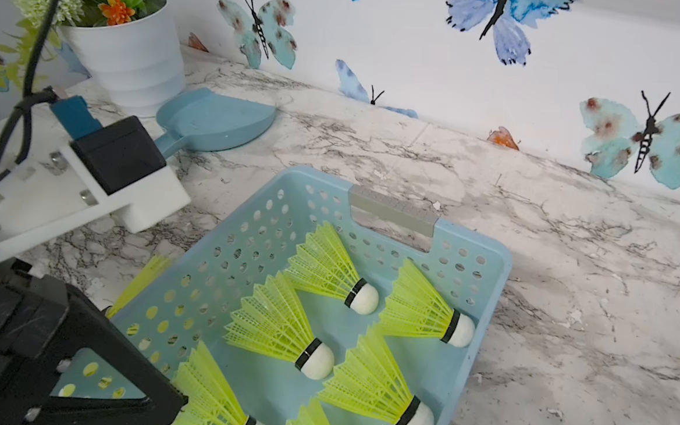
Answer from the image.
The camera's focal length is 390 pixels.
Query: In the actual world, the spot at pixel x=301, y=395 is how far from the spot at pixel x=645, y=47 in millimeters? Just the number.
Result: 445
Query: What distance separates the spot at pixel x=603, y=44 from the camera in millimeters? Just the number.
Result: 390
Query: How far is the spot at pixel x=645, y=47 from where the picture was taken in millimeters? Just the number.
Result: 370
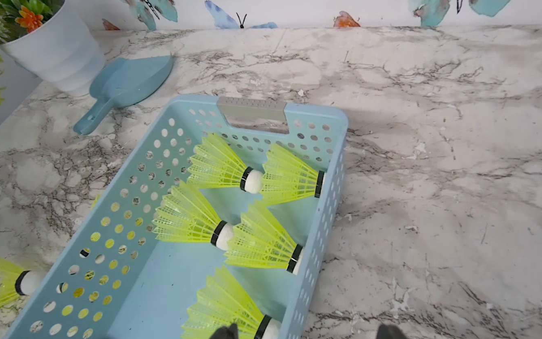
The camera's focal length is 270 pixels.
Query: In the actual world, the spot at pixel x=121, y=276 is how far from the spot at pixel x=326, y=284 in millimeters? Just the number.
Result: 208
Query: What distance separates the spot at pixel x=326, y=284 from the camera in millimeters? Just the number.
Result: 244
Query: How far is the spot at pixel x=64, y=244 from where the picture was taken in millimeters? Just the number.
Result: 374
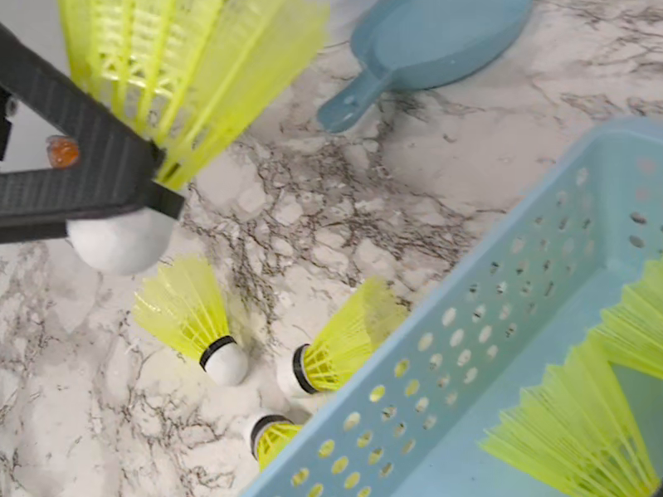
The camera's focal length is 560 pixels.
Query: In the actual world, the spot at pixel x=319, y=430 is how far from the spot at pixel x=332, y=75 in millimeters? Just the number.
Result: 371
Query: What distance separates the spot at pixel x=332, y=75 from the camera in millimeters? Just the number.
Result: 519
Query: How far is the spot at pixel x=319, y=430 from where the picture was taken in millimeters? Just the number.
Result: 216
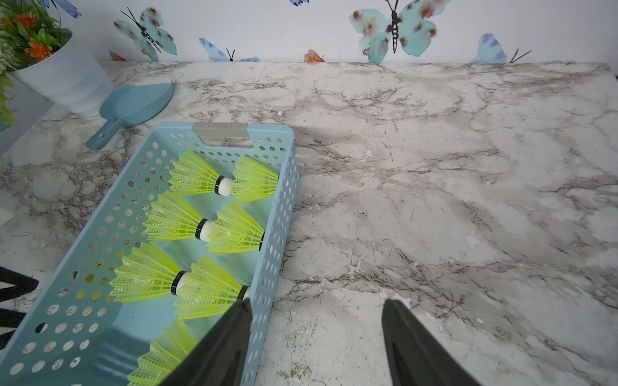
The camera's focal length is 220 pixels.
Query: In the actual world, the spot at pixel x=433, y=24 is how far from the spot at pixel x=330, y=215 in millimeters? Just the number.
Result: 346
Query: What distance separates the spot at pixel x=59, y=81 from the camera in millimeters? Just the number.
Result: 400
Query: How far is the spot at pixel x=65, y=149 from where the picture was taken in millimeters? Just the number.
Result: 437
